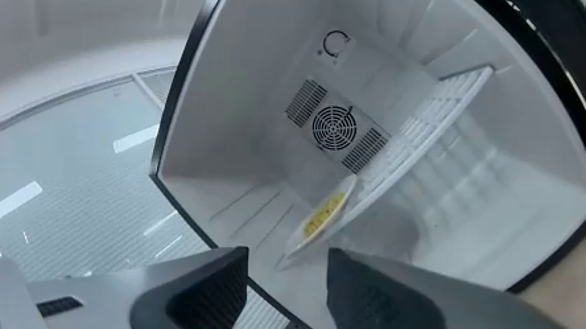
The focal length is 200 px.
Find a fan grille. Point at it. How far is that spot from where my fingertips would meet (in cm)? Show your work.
Where the fingertips would meet: pixel (276, 249), depth ≈ 10.7 cm
Fan grille: pixel (333, 126), depth ≈ 35.2 cm
Forward = object depth - fingertip depth = 35.2 - 10.7 = 24.5 cm
Right of the fingertips ≈ 8.7 cm
Down from the fingertips ≈ -10.5 cm
Distance = √(forward² + right² + down²) = √(24.5² + 8.7² + (-10.5)²) = 28.0 cm
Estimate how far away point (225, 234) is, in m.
0.281
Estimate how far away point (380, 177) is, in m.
0.210
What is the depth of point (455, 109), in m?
0.147
